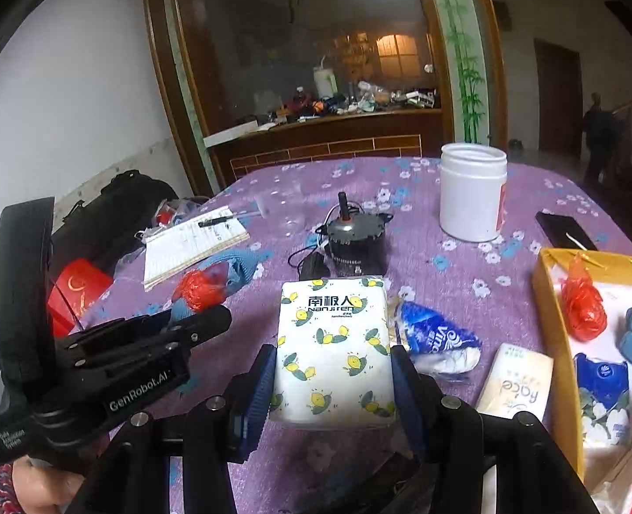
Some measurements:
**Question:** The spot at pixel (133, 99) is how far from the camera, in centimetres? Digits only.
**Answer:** 121.2

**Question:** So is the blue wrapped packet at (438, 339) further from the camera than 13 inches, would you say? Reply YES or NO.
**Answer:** NO

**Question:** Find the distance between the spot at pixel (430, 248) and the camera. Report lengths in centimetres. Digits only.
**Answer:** 29.2

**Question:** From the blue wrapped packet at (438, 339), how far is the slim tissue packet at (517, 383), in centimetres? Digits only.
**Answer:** 6.5

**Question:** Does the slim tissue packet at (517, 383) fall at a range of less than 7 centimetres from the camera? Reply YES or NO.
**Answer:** NO

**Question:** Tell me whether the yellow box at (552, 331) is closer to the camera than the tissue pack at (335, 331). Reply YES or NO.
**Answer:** NO

